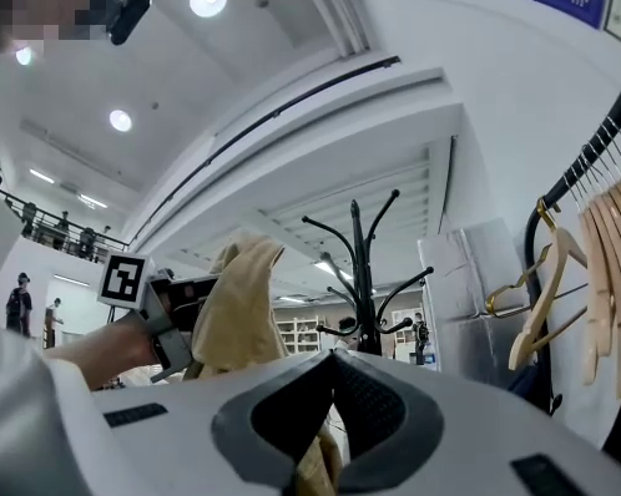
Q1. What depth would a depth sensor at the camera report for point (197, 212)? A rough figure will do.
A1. About 1.7 metres.

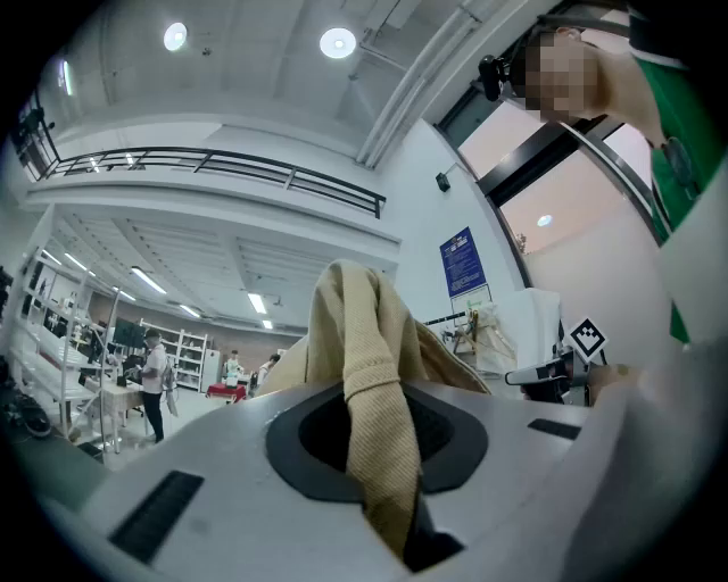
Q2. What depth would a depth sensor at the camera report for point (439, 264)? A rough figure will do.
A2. About 1.3 metres.

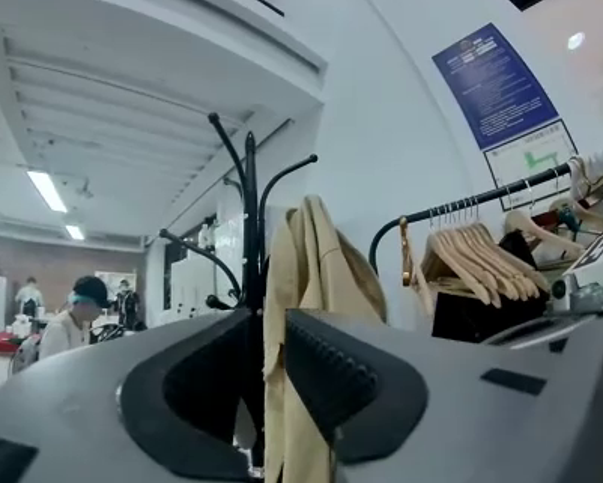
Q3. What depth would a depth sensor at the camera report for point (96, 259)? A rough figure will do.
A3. About 3.5 metres.

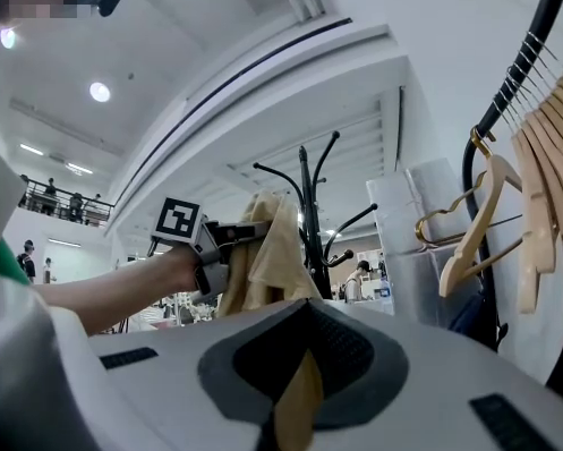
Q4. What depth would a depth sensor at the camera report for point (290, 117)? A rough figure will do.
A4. About 1.1 metres.

